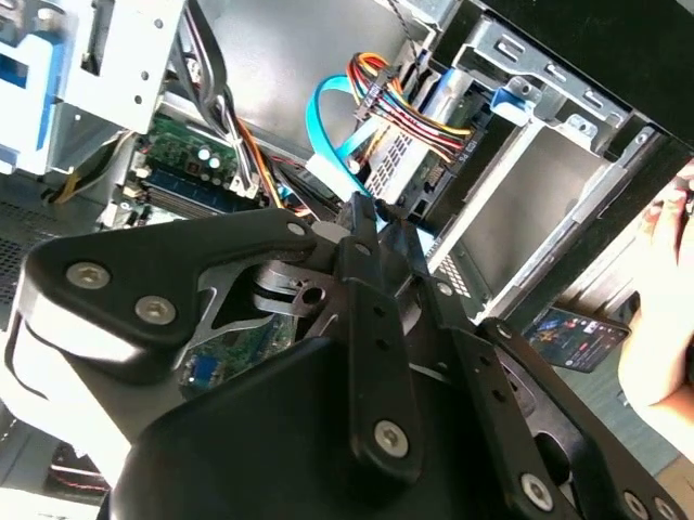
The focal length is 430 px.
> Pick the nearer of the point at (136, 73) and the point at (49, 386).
The point at (49, 386)
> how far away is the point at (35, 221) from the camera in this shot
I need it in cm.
Roughly 30.5 cm
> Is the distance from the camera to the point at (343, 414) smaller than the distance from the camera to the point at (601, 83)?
Yes
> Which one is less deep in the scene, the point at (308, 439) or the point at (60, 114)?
The point at (308, 439)
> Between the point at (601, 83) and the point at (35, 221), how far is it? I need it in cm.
Roughly 35.4 cm
